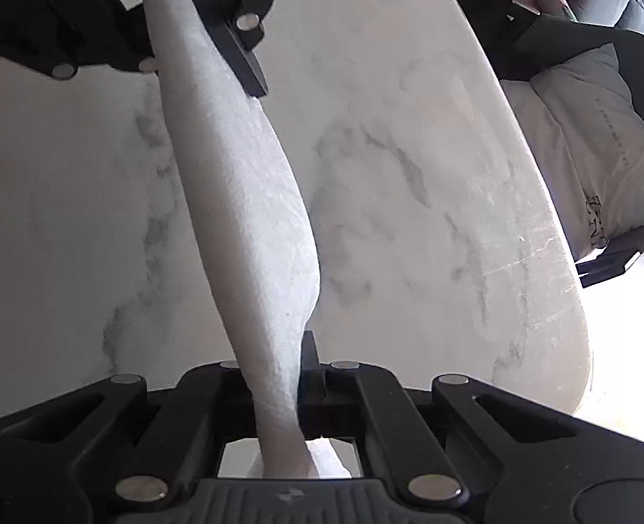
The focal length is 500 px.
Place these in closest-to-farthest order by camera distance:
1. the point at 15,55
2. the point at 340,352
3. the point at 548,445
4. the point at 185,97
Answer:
the point at 548,445 → the point at 185,97 → the point at 15,55 → the point at 340,352

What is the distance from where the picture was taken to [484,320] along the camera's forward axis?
31.3cm

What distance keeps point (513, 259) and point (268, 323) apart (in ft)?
0.949

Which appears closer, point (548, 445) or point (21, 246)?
point (548, 445)

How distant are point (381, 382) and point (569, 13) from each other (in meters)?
1.260

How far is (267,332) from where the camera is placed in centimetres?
10.2

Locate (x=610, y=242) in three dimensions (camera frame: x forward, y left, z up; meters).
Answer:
(0.873, -0.575, 0.029)

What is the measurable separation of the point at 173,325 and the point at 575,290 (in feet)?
1.115

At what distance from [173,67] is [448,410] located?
10.0 cm

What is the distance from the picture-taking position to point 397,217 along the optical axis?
0.953 feet

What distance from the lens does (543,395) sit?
332mm

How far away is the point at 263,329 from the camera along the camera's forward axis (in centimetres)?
10.2

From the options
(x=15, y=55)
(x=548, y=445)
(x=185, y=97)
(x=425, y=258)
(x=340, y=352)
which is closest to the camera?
(x=548, y=445)

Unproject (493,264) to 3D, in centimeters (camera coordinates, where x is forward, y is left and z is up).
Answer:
(33.2, -11.9, -0.3)

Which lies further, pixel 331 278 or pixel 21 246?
pixel 331 278

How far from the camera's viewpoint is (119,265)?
0.193m

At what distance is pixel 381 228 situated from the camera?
0.924 ft

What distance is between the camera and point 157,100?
21.6 cm

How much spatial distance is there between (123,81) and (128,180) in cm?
5.1

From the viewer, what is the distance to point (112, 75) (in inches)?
8.19

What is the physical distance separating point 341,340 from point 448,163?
15.8 centimetres

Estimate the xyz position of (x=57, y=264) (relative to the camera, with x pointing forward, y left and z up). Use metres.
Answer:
(0.179, 0.105, -0.002)

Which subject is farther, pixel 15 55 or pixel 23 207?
pixel 23 207
